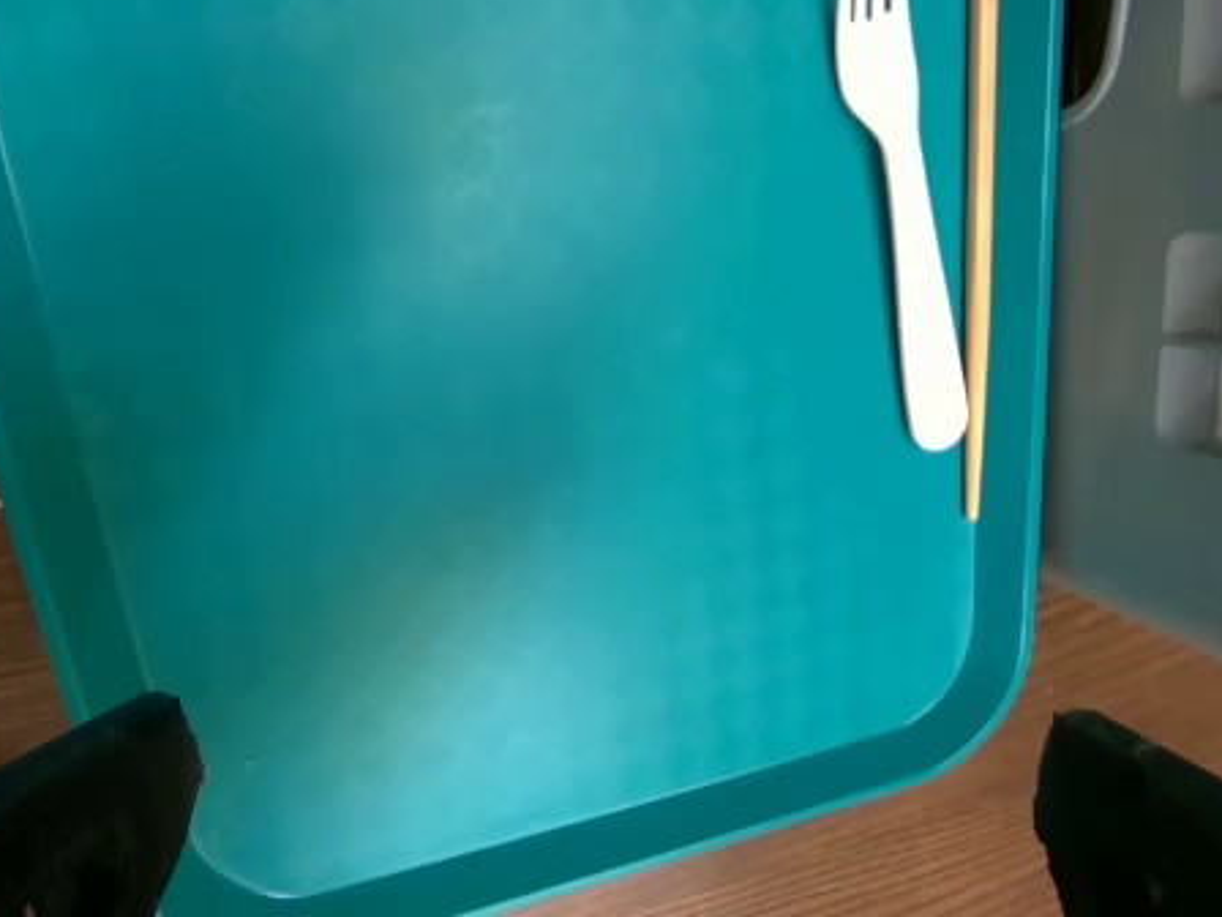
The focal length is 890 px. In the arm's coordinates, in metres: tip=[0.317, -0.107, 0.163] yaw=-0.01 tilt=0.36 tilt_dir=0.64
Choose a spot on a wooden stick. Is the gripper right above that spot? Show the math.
Wooden stick: at (983, 45)
Going straight down, the gripper lands at: (445, 408)
Error right in the picture ≈ 0.162 m
Error up in the picture ≈ 0.106 m
Picture right, in the arm's axes = (cos(yaw), sin(yaw)) = (cos(-0.01), sin(-0.01)) = (1.000, -0.010)
Picture up, in the arm's axes = (-sin(yaw), cos(yaw)) = (0.010, 1.000)
Move = error right * picture right + error up * picture up = 0.162 * (1.000, -0.010) + 0.106 * (0.010, 1.000) = (0.163, 0.104) m
New position = tip + move = (0.317, -0.107) + (0.163, 0.104) = (0.480, -0.003) m
Length of the move = sqrt(0.163^2 + 0.104^2) = 0.193 m
Lined up (within 0.02 m)? 0.193 >= 0.02, so no
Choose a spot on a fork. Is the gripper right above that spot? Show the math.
Fork: at (874, 31)
Going straight down, the gripper lands at: (445, 408)
Error right in the picture ≈ 0.124 m
Error up in the picture ≈ 0.106 m
Picture right, in the arm's axes = (cos(yaw), sin(yaw)) = (cos(-0.01), sin(-0.01)) = (1.000, -0.010)
Picture up, in the arm's axes = (-sin(yaw), cos(yaw)) = (0.010, 1.000)
Move = error right * picture right + error up * picture up = 0.124 * (1.000, -0.010) + 0.106 * (0.010, 1.000) = (0.125, 0.105) m
New position = tip + move = (0.317, -0.107) + (0.125, 0.105) = (0.442, -0.002) m
Length of the move = sqrt(0.125^2 + 0.105^2) = 0.163 m
Lined up (within 0.02 m)? 0.163 >= 0.02, so no
